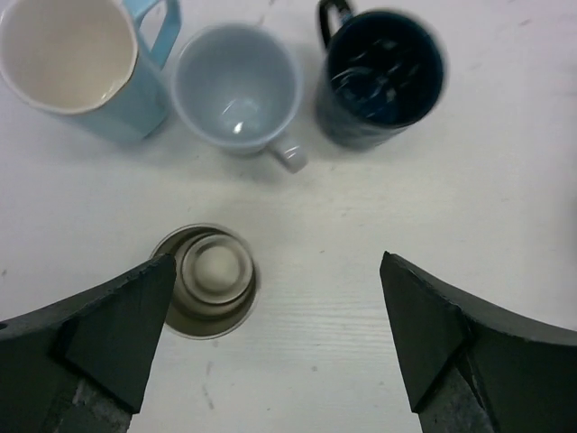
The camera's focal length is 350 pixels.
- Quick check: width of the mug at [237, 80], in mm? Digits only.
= 85
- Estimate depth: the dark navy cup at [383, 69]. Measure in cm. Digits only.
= 31.1
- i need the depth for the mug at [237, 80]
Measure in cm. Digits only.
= 27.7
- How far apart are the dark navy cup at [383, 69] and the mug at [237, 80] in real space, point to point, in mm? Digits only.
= 131
